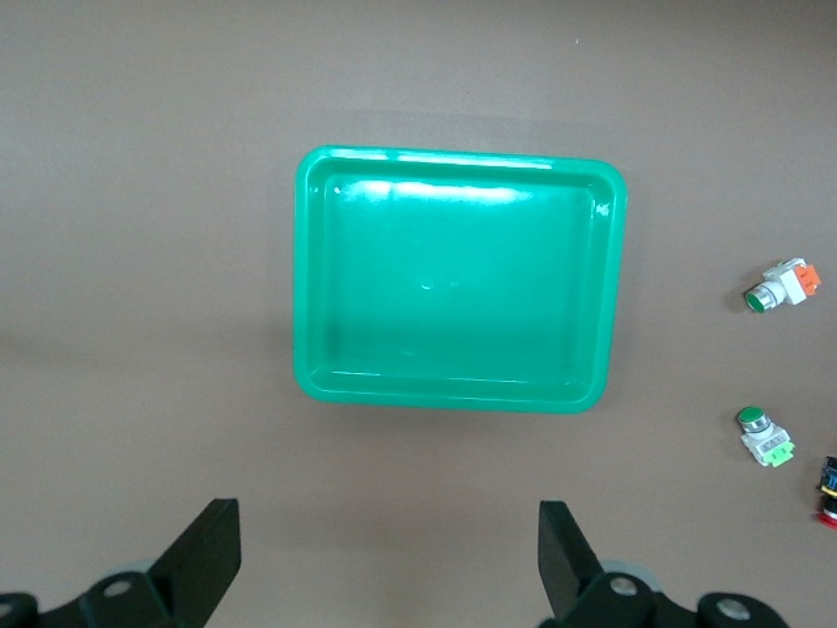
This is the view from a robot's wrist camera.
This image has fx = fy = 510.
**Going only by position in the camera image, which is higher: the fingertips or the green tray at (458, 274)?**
the green tray at (458, 274)

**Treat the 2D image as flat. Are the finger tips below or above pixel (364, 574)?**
above

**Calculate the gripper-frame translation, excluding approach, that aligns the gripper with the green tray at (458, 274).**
4.8 cm to the right; 7.7 cm up

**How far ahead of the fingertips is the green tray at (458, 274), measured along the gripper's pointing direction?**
39.2 cm

